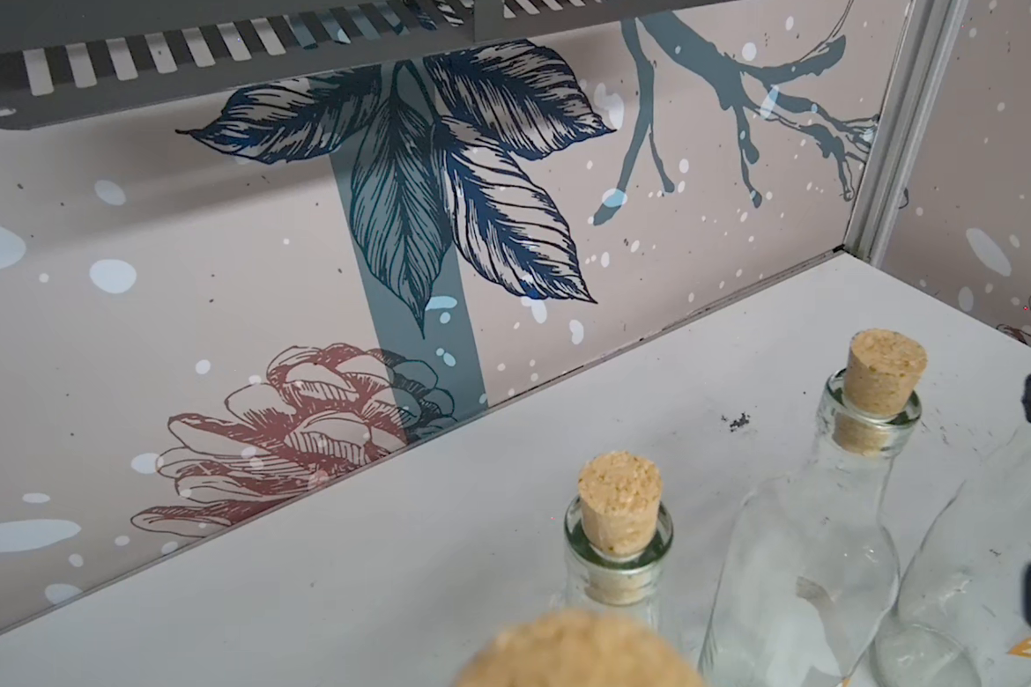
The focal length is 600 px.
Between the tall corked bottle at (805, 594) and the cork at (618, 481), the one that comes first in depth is the cork.
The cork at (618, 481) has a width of 0.8 inches.
